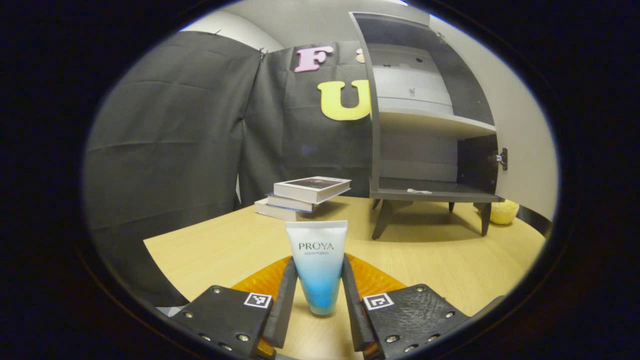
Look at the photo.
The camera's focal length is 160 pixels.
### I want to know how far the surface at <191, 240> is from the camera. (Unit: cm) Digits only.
9.2

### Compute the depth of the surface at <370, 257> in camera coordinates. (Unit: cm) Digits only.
9.3

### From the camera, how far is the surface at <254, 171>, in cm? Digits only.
27.8

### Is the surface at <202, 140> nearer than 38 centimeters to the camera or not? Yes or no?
Yes

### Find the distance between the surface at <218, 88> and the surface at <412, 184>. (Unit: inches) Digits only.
13.8

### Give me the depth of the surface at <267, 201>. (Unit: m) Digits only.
0.162

